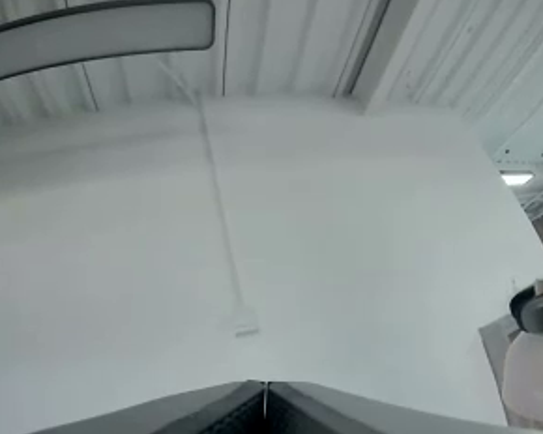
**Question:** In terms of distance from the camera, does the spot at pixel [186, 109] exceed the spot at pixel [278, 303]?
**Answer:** yes

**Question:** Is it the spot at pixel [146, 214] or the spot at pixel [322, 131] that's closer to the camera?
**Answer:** Should be the spot at pixel [146, 214].

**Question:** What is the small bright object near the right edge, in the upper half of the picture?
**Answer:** A ceiling light

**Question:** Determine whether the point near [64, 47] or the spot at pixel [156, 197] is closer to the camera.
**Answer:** Looks like the point near [64, 47].

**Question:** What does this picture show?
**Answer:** It shows an upward view of a tall white wall with a thin vertical conduit beneath a white corrugated ceiling, with part of a gripper at the bottom edge and some partly visible objects at the right.

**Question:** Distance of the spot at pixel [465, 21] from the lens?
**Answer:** 1432 mm.

